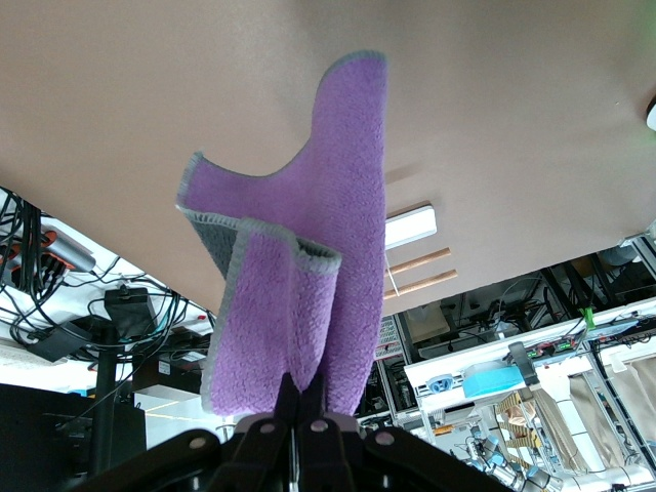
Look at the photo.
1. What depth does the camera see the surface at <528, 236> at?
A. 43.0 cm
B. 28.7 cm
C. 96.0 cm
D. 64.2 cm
C. 96.0 cm
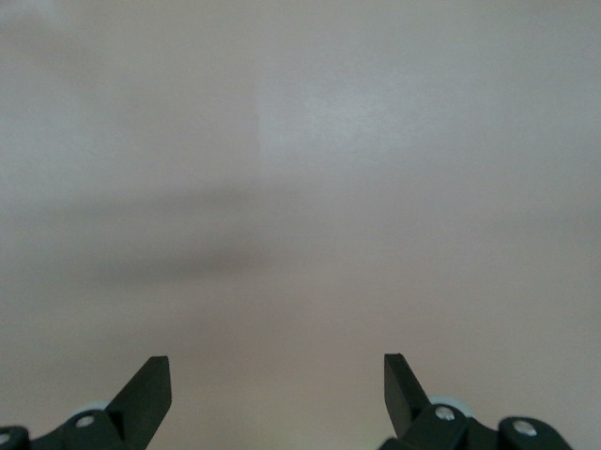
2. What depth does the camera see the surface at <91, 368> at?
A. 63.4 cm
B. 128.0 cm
A. 63.4 cm
